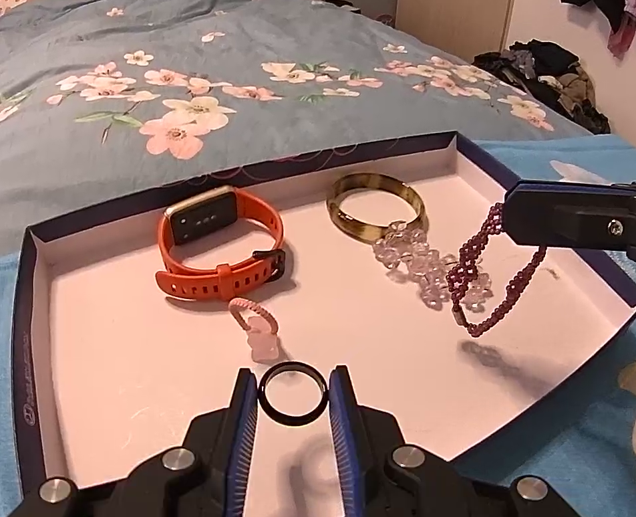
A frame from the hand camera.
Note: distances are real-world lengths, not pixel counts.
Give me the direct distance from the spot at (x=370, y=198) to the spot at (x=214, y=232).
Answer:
Roughly 104 millimeters
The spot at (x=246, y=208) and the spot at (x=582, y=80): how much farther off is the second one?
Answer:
Roughly 1077 millimeters
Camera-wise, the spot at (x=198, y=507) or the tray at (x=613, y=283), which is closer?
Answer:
The spot at (x=198, y=507)
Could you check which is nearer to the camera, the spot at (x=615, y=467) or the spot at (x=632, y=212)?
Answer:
The spot at (x=632, y=212)
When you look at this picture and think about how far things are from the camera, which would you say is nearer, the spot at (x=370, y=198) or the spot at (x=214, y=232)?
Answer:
The spot at (x=214, y=232)
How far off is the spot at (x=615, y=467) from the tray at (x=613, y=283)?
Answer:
Roughly 109 millimeters
